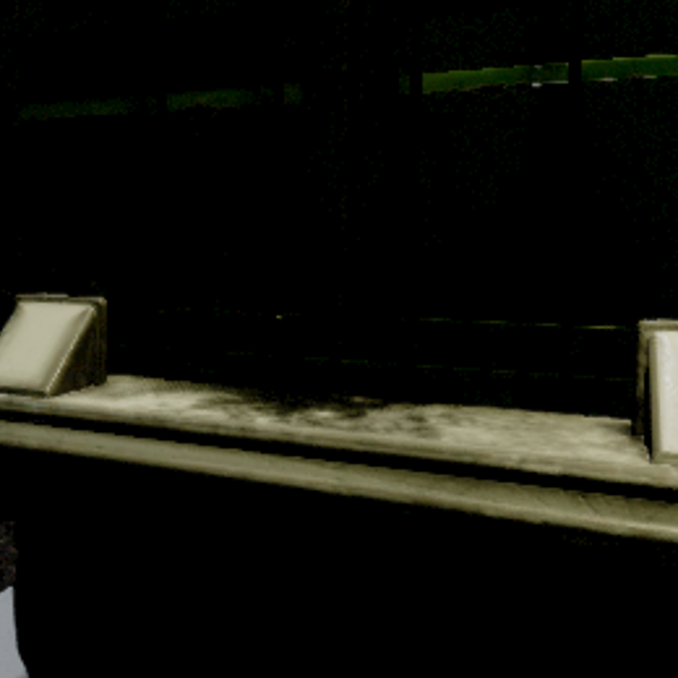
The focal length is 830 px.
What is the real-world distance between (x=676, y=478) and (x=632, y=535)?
138 mm

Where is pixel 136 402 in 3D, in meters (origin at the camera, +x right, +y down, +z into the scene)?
(-0.54, 0.17, 2.15)

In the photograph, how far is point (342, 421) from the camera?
204 centimetres

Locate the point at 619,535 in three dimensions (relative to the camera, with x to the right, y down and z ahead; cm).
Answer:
(51, 37, 176)

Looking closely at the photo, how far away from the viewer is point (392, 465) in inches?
73.8

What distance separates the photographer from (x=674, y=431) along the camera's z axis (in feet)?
5.96

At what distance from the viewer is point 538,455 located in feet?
5.95

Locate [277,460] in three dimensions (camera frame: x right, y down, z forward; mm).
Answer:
(-155, 273, 1941)

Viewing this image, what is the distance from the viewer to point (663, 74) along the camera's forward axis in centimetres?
210

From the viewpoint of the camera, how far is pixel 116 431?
204 centimetres

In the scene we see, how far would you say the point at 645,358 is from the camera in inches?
78.9

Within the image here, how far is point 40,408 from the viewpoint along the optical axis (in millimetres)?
2081

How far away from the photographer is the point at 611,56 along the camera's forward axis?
214 centimetres
